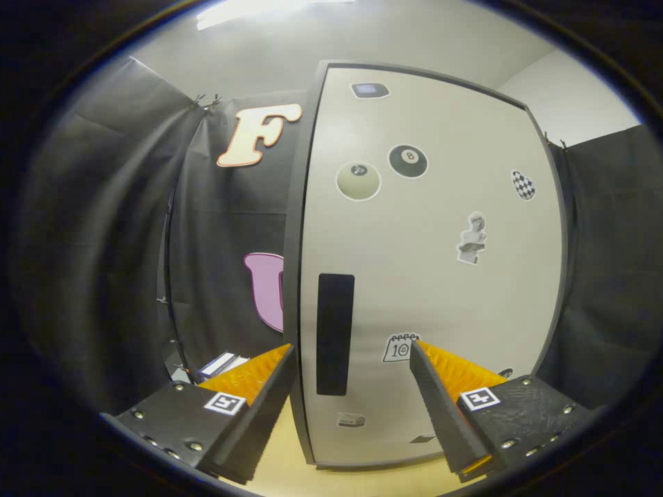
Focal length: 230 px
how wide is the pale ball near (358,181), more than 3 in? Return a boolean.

false

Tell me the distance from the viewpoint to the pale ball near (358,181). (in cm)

The depth of the pale ball near (358,181) is 21.8 cm.

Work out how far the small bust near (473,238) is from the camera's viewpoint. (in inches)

The small bust near (473,238) sits 9.1 in from the camera.

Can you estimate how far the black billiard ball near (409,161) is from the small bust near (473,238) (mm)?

The small bust near (473,238) and the black billiard ball near (409,161) are 122 mm apart.

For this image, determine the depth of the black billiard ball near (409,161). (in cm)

The estimated depth of the black billiard ball near (409,161) from the camera is 22.4 cm.

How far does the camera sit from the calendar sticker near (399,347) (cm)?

In this image, the depth of the calendar sticker near (399,347) is roughly 21.9 cm.

